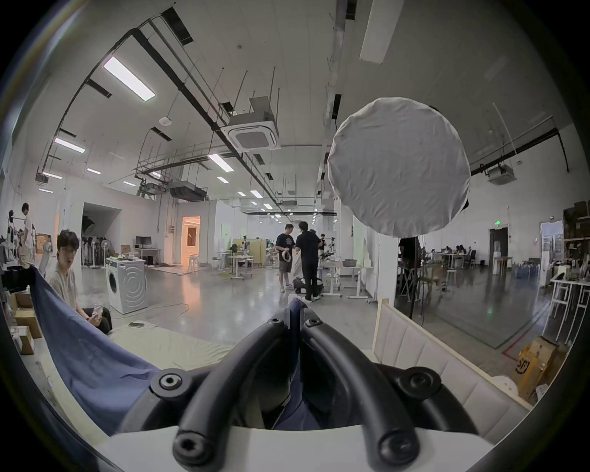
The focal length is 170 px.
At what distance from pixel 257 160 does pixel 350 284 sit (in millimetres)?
6606

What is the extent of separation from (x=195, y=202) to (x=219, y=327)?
21.902 ft

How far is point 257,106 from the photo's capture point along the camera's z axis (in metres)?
4.225

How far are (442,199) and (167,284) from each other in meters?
5.569

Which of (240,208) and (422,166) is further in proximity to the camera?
(240,208)

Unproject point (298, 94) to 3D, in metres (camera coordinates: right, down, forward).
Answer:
(0.082, -3.958, 3.816)

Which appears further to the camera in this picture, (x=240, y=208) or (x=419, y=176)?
(x=240, y=208)

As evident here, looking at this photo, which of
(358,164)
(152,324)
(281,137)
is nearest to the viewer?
(358,164)

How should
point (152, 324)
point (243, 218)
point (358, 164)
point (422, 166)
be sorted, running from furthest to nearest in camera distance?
point (243, 218), point (152, 324), point (358, 164), point (422, 166)

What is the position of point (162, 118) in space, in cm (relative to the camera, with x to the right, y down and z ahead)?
(-235.3, -208.7, 201.3)

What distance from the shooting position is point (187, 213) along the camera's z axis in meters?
7.012

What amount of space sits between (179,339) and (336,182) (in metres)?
1.577

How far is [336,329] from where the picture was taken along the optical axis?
2.227 m

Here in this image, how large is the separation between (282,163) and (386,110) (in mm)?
7822

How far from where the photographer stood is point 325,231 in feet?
25.246

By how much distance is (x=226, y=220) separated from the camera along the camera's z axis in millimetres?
7370

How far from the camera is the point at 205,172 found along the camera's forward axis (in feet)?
24.718

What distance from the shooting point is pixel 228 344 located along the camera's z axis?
68.19 inches

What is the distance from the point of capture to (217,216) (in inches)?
273.29

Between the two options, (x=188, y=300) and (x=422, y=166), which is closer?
(x=422, y=166)

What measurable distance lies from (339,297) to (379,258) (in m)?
1.303

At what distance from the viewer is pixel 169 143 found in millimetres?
5376

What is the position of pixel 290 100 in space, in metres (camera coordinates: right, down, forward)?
(-0.147, -3.948, 4.075)
